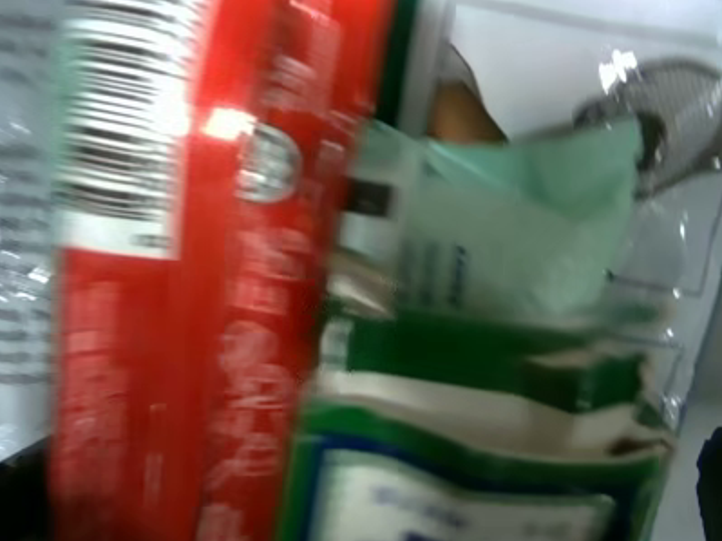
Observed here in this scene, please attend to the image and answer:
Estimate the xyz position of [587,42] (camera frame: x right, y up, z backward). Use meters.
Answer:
(0.033, 0.033, -0.082)

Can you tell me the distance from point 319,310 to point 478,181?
1.02 inches

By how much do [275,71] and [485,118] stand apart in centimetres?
3.6

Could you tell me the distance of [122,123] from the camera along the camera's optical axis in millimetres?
63

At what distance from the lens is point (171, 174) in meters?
0.063

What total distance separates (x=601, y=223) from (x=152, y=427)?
0.059 metres

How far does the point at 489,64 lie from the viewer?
0.275 ft

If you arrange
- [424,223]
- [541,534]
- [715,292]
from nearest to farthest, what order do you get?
[541,534] < [424,223] < [715,292]

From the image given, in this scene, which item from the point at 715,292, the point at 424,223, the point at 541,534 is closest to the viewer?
the point at 541,534

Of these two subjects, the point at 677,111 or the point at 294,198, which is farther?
the point at 677,111

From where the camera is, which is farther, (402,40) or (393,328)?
(402,40)

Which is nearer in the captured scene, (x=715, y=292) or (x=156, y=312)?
(x=156, y=312)

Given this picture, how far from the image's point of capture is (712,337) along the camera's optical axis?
0.104 m

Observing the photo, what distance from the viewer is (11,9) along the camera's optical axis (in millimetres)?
81

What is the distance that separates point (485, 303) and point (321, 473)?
0.110ft

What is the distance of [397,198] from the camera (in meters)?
0.072

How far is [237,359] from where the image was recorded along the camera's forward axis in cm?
6.4

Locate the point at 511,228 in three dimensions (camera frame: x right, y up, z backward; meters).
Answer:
(0.019, 0.005, -0.073)

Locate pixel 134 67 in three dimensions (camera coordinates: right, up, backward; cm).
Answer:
(-2.4, 2.1, -6.2)

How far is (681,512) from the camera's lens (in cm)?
11.2

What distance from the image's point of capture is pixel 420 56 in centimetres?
8.4

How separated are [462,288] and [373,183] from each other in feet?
0.056

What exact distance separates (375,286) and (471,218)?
0.58 inches
